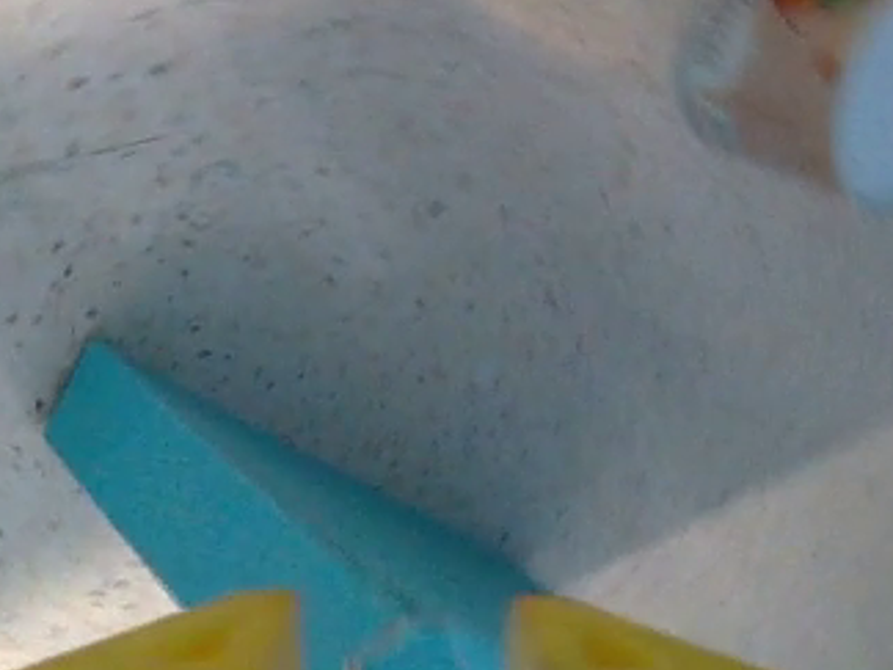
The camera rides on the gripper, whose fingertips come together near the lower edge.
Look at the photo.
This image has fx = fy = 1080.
Q: Give the along-axis distance from the fingertip plane to the teal box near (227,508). Use meters.
A: 0.103
Q: does the gripper need to shift right to line up with the teal box
Answer yes or no.
A: no
